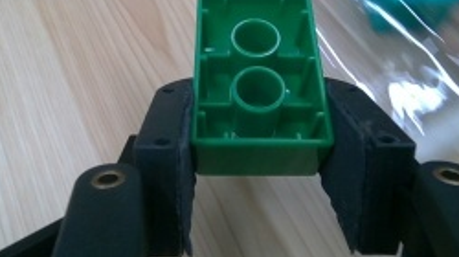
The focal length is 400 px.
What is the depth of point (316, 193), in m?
0.133
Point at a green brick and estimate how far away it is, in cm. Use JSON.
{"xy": [259, 118], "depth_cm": 8.4}
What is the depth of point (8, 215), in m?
0.125
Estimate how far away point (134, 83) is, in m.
0.152
